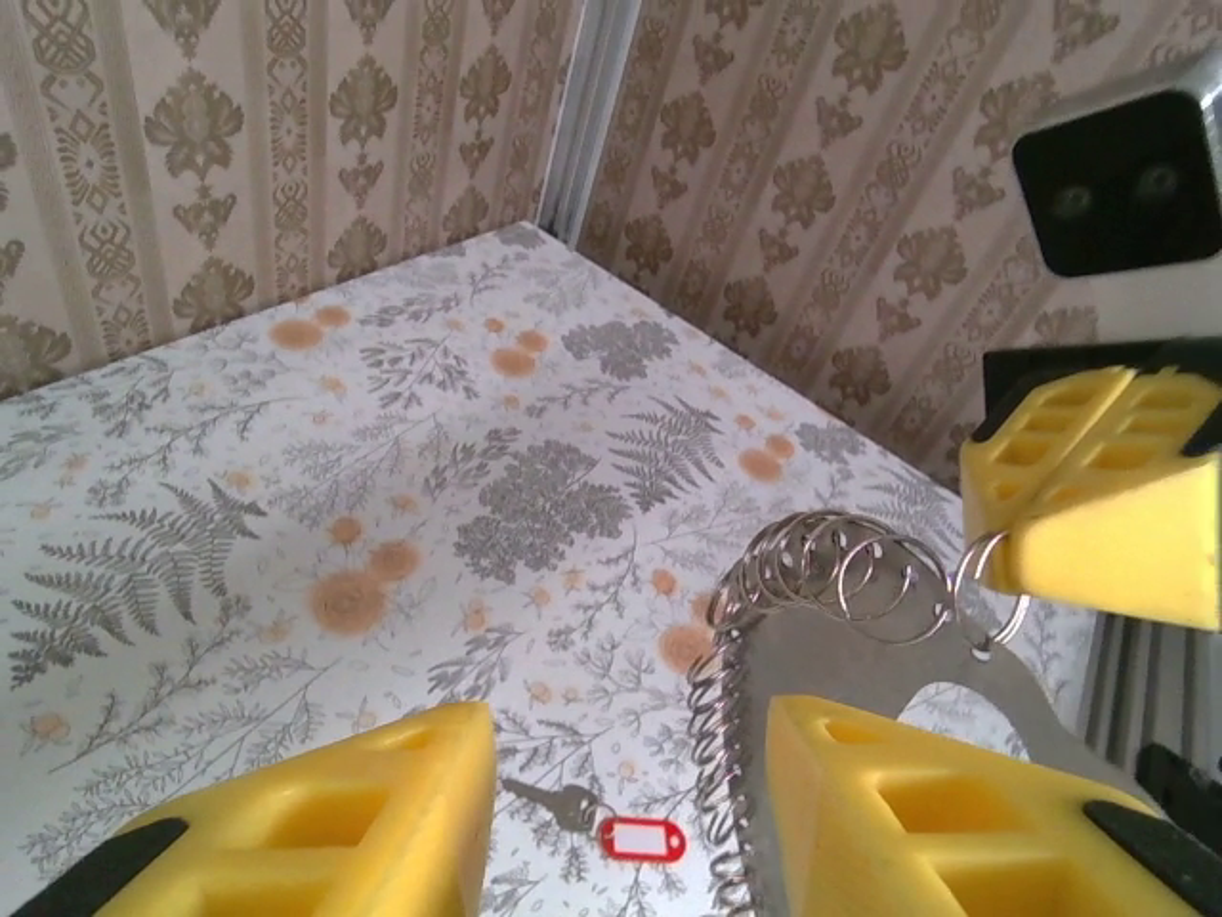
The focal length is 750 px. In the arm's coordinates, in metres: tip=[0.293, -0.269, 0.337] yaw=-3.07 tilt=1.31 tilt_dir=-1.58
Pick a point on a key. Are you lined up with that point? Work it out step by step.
Key: at (575, 810)
Going straight down, the gripper lands: below the picture
Gap right in the picture: about 0.058 m
Gap up in the picture: about 0.128 m
Picture right, in the arm's axes = (cos(yaw), sin(yaw)) = (cos(-3.07), sin(-3.07)) = (-0.997, -0.072)
Picture up, in the arm's axes = (-sin(yaw), cos(yaw)) = (0.072, -0.997)
Move = gap right * picture right + gap up * picture up = 0.058 * (-0.997, -0.072) + 0.128 * (0.072, -0.997) = (-0.049, -0.132) m
Goal = tip + move = (0.293, -0.269) + (-0.049, -0.132) = (0.244, -0.401) m
Distance to move = sqrt((-0.049)^2 + (-0.132)^2) = 0.141 m
Lined up (within 0.02 m)? 0.141 >= 0.02, so no
